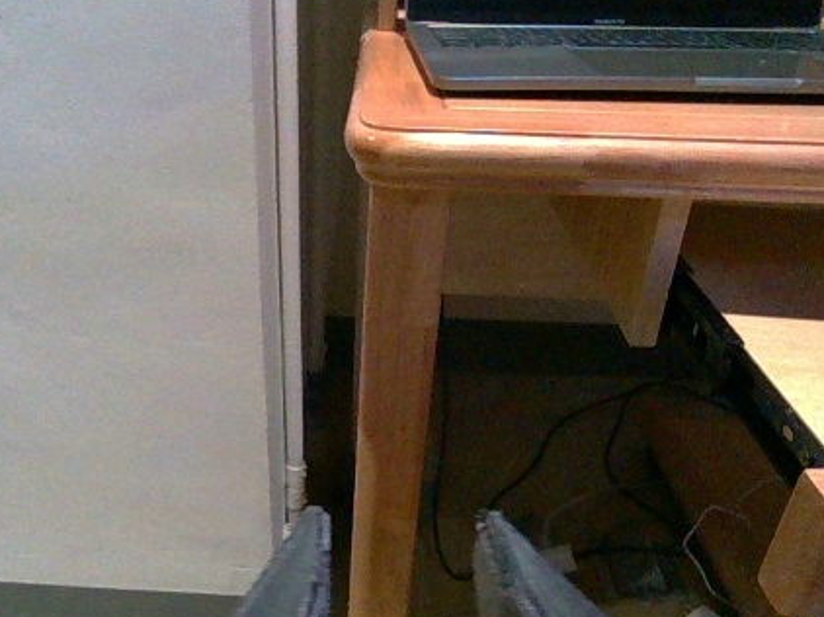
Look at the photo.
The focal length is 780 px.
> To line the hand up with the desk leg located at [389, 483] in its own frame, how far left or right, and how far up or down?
Shift 2.6 cm right and 21.0 cm down.
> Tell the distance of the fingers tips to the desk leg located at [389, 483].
Looks like 35.2 cm.
